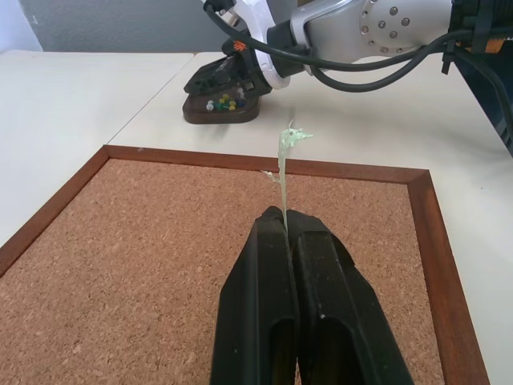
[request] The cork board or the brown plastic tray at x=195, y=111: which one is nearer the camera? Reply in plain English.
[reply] Out of the cork board and the brown plastic tray at x=195, y=111, closest to the camera is the cork board.
